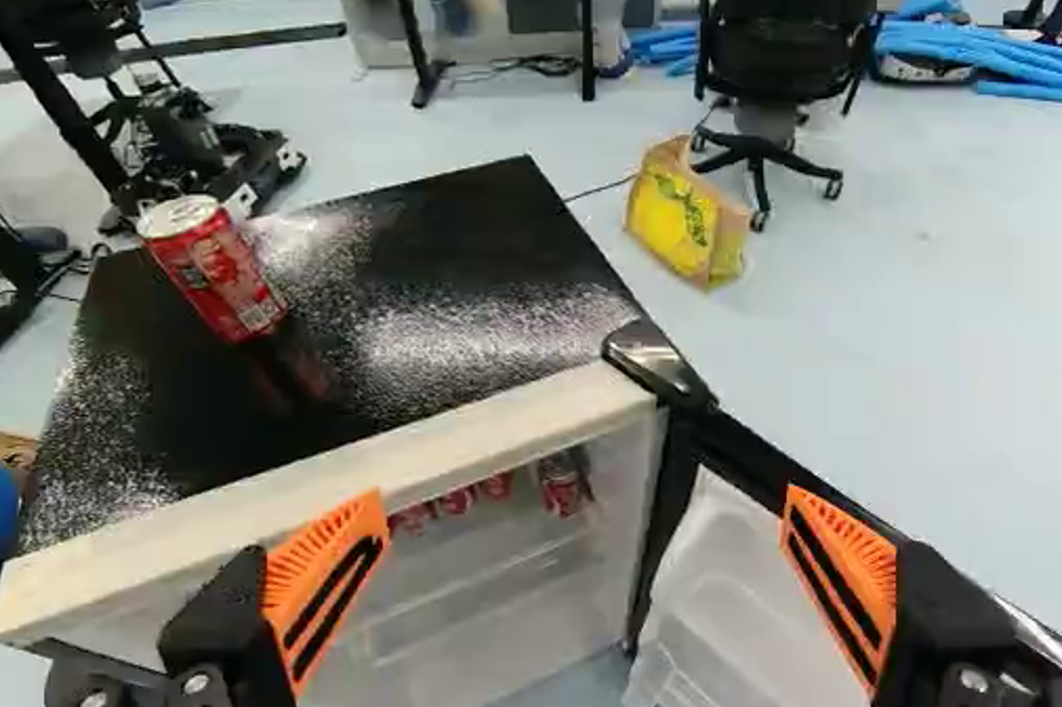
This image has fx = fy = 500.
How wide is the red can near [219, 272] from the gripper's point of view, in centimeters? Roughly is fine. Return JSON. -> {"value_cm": 6}
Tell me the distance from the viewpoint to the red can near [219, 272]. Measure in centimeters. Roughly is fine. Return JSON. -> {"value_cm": 37}
